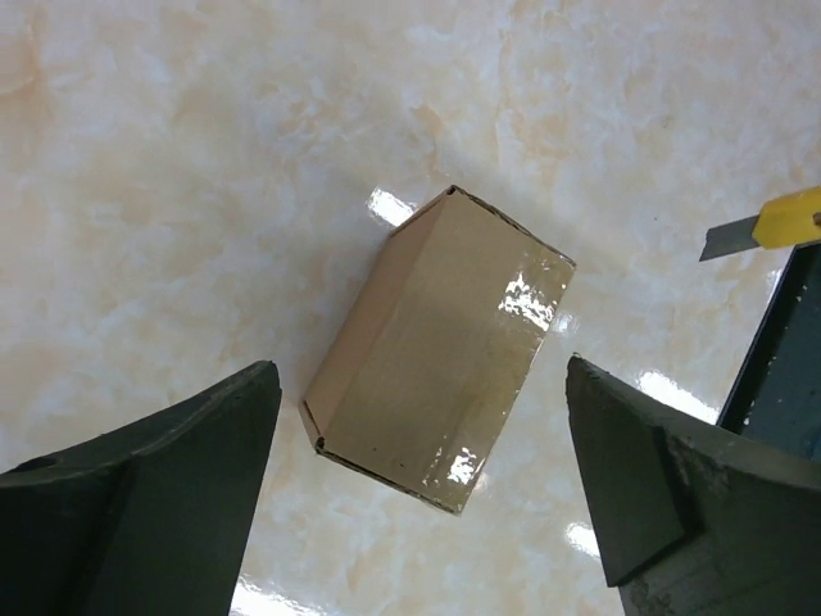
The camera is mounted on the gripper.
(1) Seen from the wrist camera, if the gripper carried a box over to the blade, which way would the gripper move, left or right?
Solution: Right
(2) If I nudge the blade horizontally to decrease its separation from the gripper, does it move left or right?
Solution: Left
